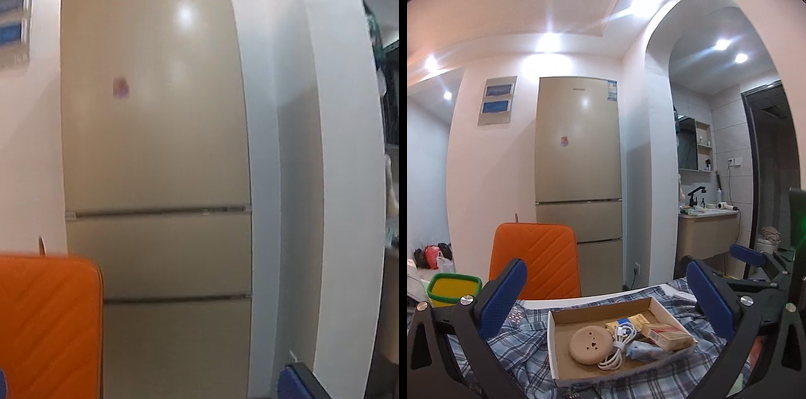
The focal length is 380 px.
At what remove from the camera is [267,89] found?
62.72 inches

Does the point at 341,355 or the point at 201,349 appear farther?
the point at 341,355

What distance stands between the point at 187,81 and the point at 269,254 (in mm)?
859

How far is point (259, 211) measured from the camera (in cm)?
158.6

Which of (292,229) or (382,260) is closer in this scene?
(382,260)

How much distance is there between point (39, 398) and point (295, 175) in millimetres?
1162

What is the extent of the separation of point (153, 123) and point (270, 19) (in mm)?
924

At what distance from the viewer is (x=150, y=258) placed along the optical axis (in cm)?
102.0

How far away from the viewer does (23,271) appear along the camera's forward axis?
0.613 m

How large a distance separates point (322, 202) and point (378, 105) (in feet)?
1.327

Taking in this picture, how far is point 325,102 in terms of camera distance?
115.0cm

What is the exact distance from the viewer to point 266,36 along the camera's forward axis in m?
1.594

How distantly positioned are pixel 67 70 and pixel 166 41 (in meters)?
0.295

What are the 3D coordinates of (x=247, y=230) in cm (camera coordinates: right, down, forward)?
(13.4, 8.3, 104.7)

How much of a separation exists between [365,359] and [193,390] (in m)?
0.636

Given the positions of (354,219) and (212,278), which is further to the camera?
(354,219)

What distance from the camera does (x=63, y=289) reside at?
22.87 inches

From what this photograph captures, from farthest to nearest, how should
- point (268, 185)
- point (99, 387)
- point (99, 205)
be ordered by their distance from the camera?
point (268, 185)
point (99, 205)
point (99, 387)

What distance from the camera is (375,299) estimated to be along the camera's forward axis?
3.797ft

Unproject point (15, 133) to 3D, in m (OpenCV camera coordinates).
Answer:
(-0.780, -0.313, 1.484)

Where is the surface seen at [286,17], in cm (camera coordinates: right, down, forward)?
(36.2, -72.5, 134.9)

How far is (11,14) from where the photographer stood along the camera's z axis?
1477 mm

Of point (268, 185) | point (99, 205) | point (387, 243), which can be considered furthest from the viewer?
point (268, 185)
